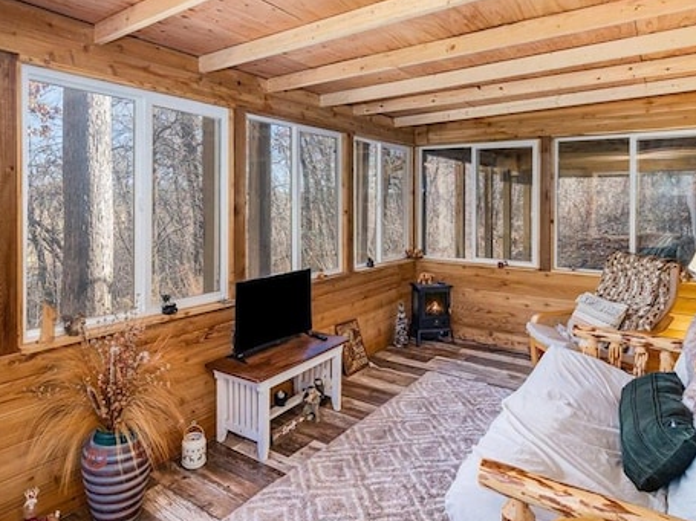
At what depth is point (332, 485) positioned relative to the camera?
2.68m

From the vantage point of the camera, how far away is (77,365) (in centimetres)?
237

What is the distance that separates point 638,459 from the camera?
5.94ft

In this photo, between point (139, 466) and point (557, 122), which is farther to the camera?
point (557, 122)

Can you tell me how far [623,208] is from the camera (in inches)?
187

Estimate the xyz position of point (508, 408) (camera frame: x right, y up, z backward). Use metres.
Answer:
(0.79, -0.74, -2.42)

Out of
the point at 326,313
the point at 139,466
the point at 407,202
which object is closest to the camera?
the point at 139,466

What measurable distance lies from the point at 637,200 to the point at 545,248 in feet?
3.00

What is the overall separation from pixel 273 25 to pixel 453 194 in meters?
3.64

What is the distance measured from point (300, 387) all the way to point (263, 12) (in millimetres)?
2644

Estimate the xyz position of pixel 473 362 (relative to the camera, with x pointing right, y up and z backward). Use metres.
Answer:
(1.24, -1.02, -4.80)

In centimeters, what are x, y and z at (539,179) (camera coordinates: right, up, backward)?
(200, 86, -507)

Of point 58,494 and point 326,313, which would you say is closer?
point 58,494

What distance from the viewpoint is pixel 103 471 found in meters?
2.18

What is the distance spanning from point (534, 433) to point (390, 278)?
3.25m

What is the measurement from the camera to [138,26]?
7.04ft

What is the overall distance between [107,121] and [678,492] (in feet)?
10.0

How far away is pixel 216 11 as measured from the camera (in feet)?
7.34

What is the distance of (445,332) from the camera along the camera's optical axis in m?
5.39

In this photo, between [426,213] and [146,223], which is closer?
[146,223]

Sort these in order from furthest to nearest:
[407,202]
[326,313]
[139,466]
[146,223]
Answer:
[407,202]
[326,313]
[146,223]
[139,466]

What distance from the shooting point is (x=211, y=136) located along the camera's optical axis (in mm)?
3154

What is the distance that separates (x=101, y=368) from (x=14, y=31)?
1.68 m
